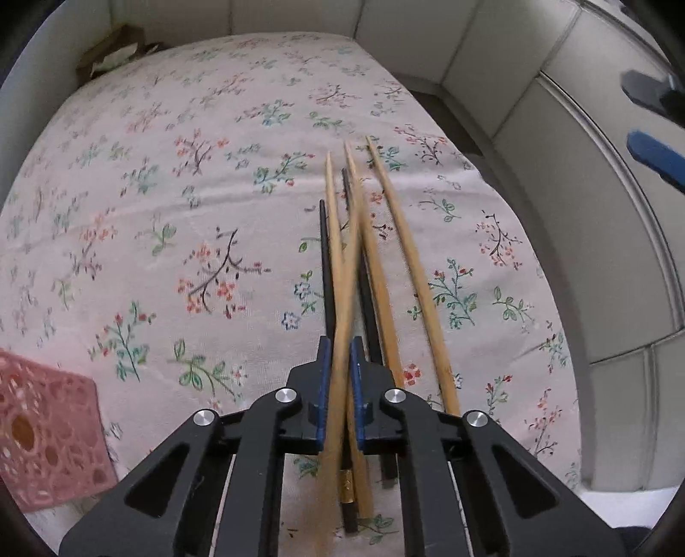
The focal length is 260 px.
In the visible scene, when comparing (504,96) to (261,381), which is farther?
(504,96)

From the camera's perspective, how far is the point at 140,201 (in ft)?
0.47

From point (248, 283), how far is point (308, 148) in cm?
11.8

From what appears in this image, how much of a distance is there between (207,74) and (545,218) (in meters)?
0.81

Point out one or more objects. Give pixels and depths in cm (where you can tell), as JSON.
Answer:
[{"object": "black chopstick", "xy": [326, 266], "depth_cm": 14.9}, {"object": "brown box", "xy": [116, 47]}, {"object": "floral tablecloth", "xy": [180, 223], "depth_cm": 14.4}, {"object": "pink perforated basket", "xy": [47, 433]}]

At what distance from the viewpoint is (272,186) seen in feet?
0.55

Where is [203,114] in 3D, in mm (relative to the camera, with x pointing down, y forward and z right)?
(-156, 186, -131)

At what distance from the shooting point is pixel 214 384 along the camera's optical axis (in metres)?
0.11

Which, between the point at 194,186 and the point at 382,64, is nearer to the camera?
the point at 194,186

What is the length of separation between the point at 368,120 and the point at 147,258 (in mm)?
217

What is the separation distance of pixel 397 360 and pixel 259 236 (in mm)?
105

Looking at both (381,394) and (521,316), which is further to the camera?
(521,316)

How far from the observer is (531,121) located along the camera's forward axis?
495mm

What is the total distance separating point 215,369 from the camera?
0.383 ft

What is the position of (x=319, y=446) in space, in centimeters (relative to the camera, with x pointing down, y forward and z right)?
(4.7, 6.5, -0.7)

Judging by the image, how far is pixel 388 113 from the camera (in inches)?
8.98

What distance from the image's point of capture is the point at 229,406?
0.11 meters

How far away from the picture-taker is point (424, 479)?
46 mm
